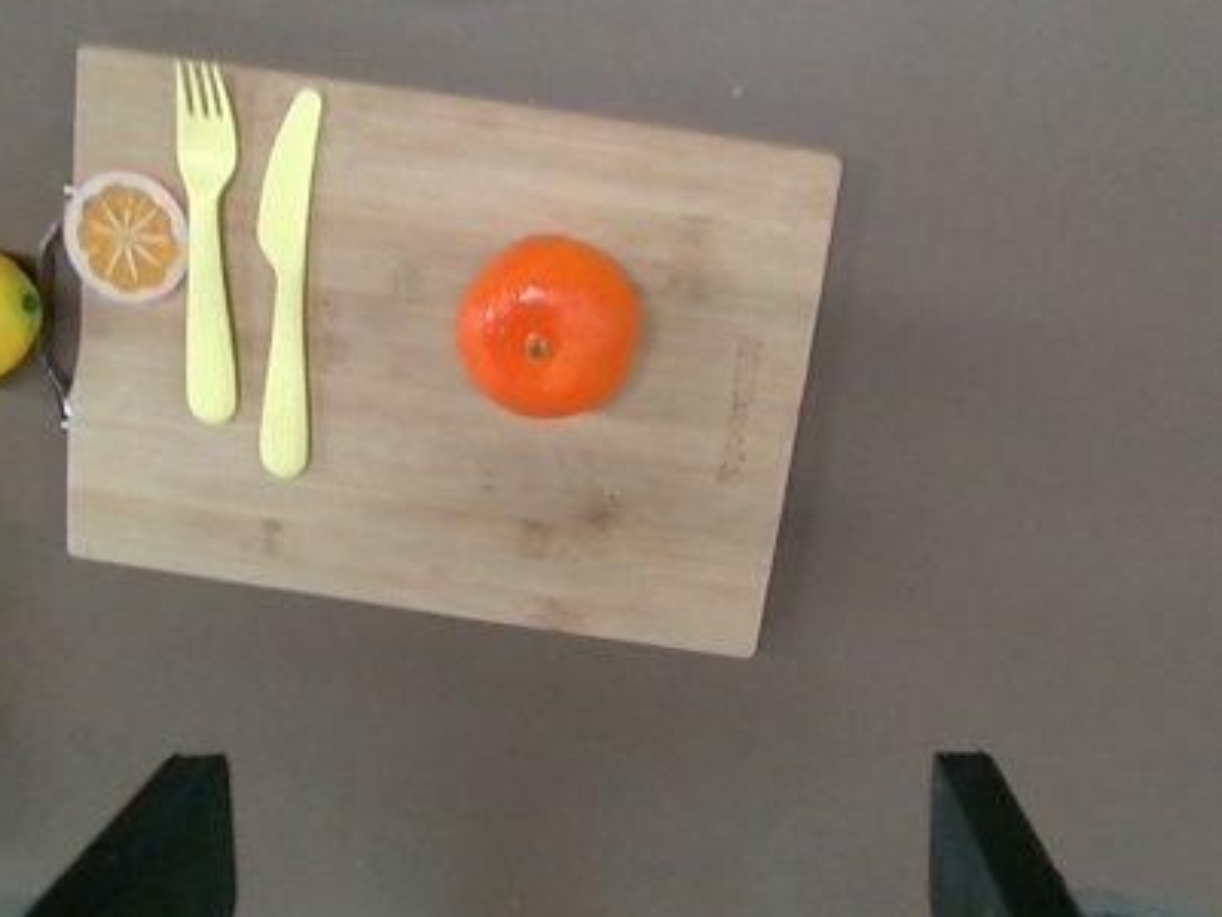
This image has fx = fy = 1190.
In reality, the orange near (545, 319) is 0.07 m wide.
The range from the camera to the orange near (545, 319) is 0.46 m.
